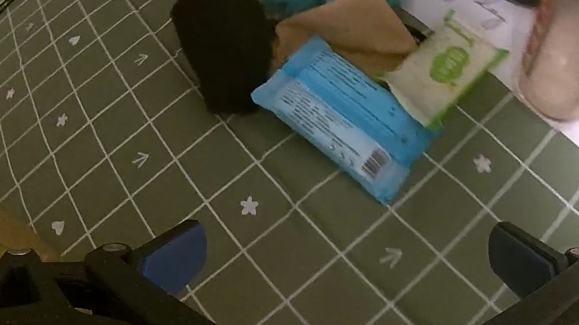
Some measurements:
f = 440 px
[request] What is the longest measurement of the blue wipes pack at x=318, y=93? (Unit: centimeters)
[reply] 11.7 cm, roughly.
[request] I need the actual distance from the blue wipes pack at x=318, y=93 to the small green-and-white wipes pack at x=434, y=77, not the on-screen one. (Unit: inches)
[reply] That's roughly 3.4 in.
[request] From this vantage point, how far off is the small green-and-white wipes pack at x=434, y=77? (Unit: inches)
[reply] 12.5 in, roughly.
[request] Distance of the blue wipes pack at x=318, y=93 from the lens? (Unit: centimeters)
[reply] The camera is 31.1 cm from the blue wipes pack at x=318, y=93.
